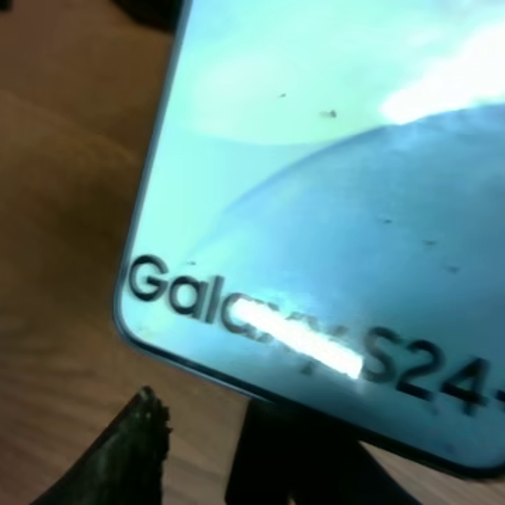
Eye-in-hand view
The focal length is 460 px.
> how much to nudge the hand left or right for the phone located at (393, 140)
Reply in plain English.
Approximately 0.024 meters to the right.
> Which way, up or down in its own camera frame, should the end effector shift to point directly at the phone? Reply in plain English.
Up in the wrist-cam view.
